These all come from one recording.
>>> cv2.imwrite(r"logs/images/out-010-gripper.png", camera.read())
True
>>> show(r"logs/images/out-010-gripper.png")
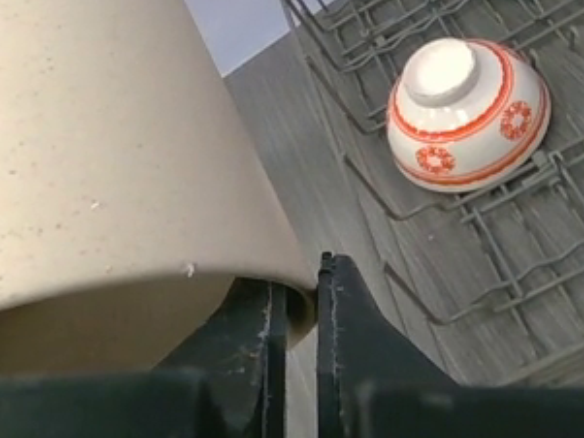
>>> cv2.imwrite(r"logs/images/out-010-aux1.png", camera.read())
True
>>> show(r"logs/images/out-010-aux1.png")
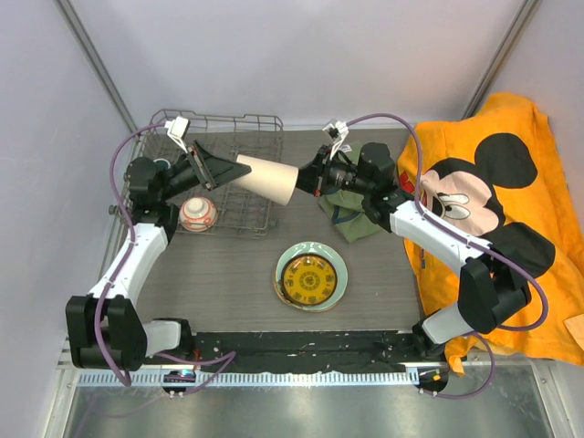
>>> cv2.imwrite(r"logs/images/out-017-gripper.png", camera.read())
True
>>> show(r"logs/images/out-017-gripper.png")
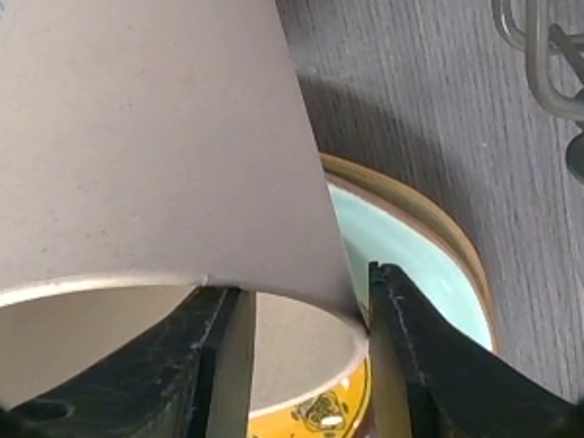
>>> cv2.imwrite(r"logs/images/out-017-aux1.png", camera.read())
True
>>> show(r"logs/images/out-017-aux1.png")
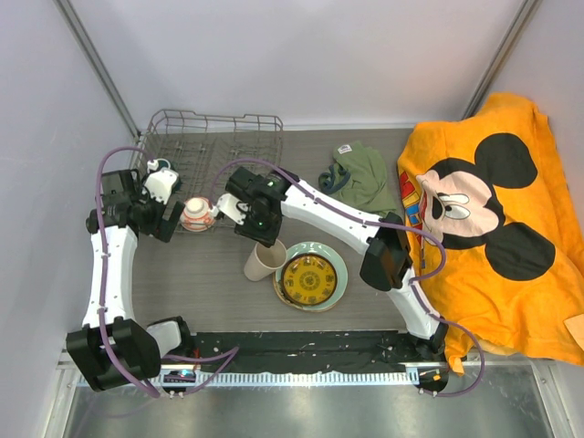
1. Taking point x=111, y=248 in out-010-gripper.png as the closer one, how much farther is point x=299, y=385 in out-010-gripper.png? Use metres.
~0.382m.
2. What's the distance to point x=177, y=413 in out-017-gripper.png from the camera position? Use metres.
~0.075m.
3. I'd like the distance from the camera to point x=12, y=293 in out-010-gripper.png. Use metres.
~0.092m.
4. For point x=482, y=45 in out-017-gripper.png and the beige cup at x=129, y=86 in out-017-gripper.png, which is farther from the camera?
Point x=482, y=45 in out-017-gripper.png.
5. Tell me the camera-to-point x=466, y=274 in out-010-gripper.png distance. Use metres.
~0.464m.
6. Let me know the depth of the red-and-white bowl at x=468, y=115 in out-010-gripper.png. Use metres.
~0.464m.
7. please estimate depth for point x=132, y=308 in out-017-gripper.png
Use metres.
~0.174m.
